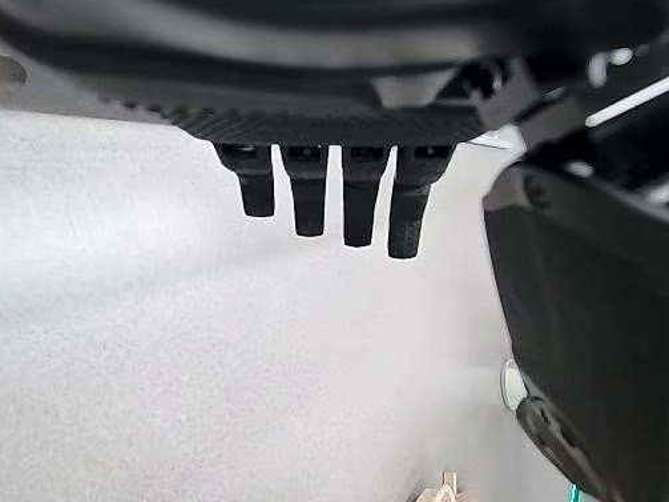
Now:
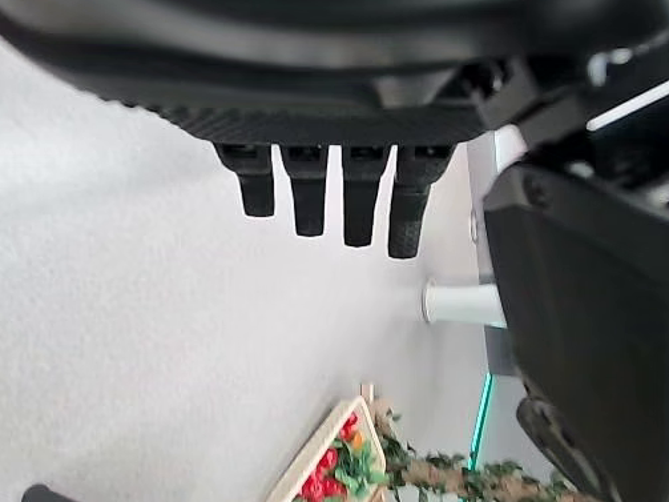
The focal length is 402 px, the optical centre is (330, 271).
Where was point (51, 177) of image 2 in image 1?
[202, 253]
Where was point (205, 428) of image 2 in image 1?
[300, 500]
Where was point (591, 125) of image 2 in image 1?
on the gripper
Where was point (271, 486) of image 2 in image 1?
out of view
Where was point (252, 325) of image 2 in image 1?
[344, 397]
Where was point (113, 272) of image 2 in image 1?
[238, 336]
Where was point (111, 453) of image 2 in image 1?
out of view
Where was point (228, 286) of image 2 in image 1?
[325, 356]
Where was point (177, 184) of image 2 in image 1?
[291, 260]
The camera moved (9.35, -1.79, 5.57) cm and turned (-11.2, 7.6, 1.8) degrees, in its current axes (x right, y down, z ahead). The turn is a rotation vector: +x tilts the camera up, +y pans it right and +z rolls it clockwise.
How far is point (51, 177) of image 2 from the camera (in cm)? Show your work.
Match in image 1: (202, 253)
Lens distortion: small
Corrected for the turn = (202, 253) rotated by (11.2, -7.6, -1.8) degrees = (134, 175)
Parallax in x = 134 - 51 = 83 px
Pixels from centre = 134 - 330 = -196 px
Depth = (focal length * move right - pixels from centre * move ahead) / parallax = (402 * 9.35 - (-196) * 5.57) / 83 = (3758.7 - (-1091.72)) / 83 = 4850.42 / 83 = 58.4 cm
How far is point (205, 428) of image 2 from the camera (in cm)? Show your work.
Match in image 1: (300, 500)
Lens distortion: small
Corrected for the turn = (300, 500) rotated by (11.2, -7.6, -1.8) degrees = (256, 410)
Parallax in x = 256 - 205 = 51 px
Pixels from centre = 256 - 330 = -74 px
Depth = (focal length * move right - pixels from centre * move ahead) / parallax = (402 * 9.35 - (-74) * 5.57) / 51 = (3758.7 - (-412.18)) / 51 = 4170.88 / 51 = 81.8 cm
